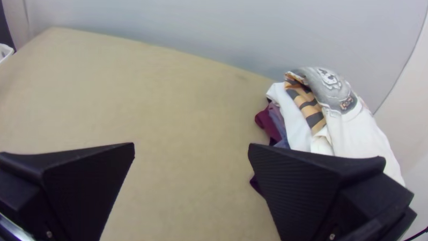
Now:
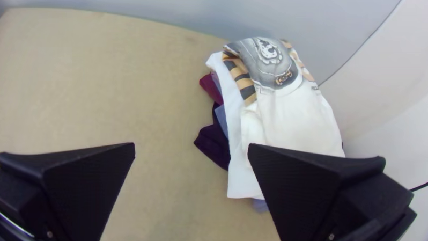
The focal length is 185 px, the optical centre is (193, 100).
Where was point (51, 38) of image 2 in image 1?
[94, 58]
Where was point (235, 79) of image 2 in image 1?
[300, 107]
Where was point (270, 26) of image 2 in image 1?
[317, 67]
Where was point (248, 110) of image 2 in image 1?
[319, 136]
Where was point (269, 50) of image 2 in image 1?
[329, 77]
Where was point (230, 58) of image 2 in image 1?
[292, 87]
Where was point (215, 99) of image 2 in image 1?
[273, 135]
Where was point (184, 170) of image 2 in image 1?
[236, 213]
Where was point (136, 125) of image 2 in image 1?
[183, 157]
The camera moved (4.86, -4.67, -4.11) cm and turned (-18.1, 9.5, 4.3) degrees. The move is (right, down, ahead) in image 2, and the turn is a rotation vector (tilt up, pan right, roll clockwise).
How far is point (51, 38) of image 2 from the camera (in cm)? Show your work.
In image 1: (94, 58)
Lens distortion: too large to triangulate
Depth ~ 40.3 cm
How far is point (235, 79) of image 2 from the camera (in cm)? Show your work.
In image 1: (300, 107)
Lens distortion: too large to triangulate
Depth ~ 30.0 cm
